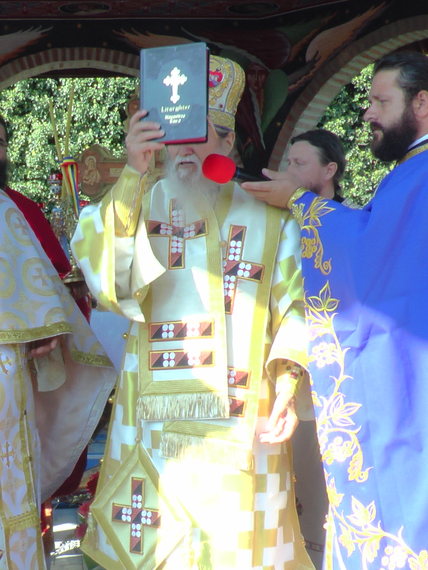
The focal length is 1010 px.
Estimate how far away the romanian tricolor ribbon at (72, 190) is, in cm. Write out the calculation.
Edge pixels: (70, 156), (76, 218)
Physical size ≈ 23.0 cm
Size in pixels = √((76 − 70)² + (218 − 156)²) = 62 px
Distance from the camera = focal length × physical size / size in pixels = 1010 × 23.0 / 62 = 374.7 cm
